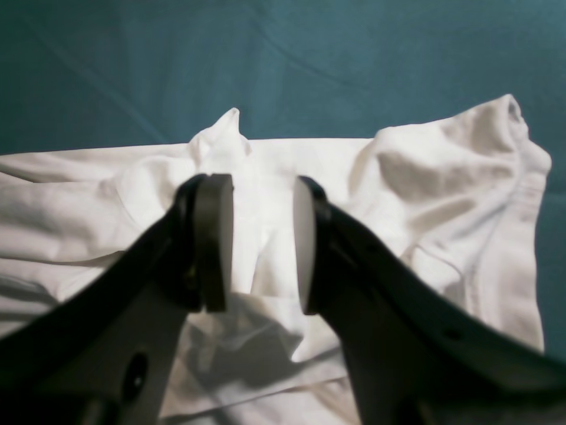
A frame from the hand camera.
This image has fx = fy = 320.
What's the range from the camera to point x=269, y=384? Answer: Approximately 17.8 cm.
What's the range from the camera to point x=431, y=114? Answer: Approximately 23.0 cm.
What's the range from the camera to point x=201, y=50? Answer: Approximately 28.0 cm.
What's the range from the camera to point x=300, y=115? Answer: Approximately 24.3 cm.
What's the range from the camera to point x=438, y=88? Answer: Approximately 23.5 cm.
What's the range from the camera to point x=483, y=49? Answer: Approximately 24.0 cm.
